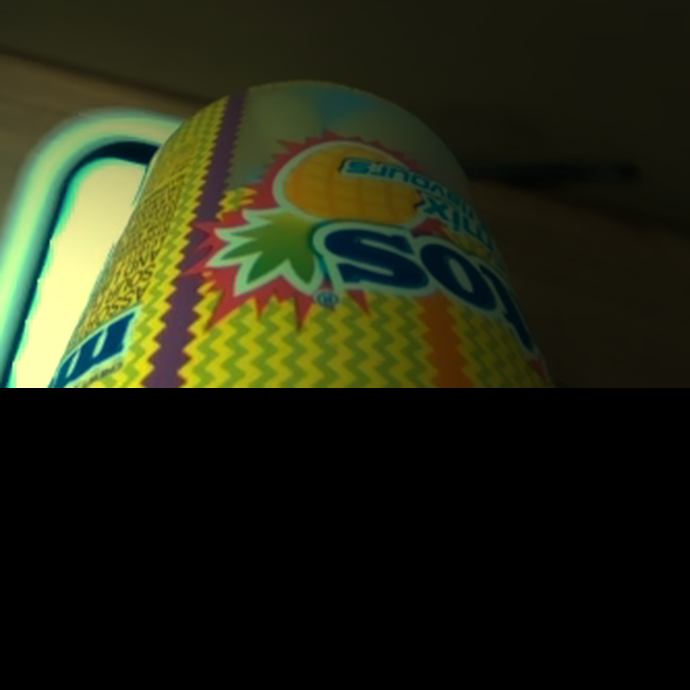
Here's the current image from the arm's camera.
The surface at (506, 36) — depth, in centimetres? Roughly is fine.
About 23 centimeters.
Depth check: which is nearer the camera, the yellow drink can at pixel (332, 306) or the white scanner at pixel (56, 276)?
The yellow drink can.
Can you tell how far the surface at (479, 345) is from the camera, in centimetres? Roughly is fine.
About 7 centimeters.
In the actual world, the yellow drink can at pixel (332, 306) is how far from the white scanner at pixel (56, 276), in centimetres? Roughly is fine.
About 11 centimeters.
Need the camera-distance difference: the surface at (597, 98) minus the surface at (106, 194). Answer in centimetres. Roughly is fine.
About 9 centimeters.
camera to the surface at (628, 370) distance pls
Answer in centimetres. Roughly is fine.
About 25 centimeters.
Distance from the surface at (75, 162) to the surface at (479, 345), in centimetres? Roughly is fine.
About 12 centimeters.
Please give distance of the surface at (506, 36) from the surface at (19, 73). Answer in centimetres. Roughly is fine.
About 20 centimeters.
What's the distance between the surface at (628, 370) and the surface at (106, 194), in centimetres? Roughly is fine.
About 19 centimeters.
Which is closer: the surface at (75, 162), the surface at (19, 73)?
The surface at (75, 162).
